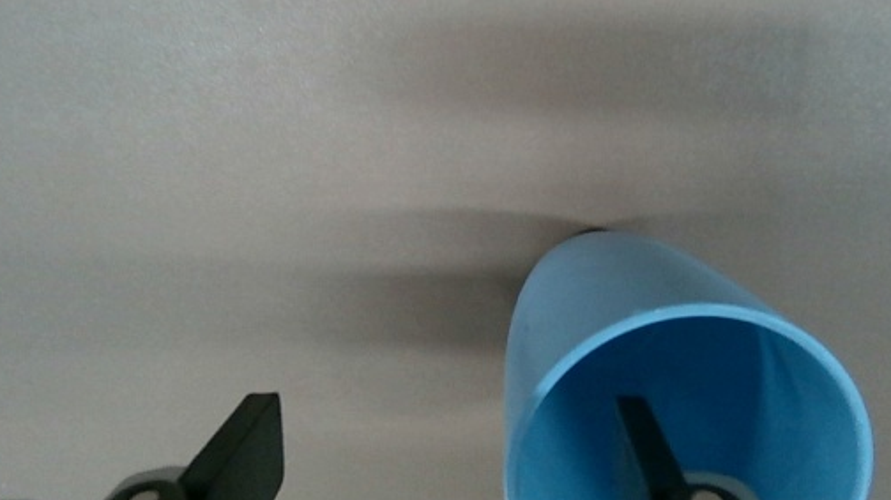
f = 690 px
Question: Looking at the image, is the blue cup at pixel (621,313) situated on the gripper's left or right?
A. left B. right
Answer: B

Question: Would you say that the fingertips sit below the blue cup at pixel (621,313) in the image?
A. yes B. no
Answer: A

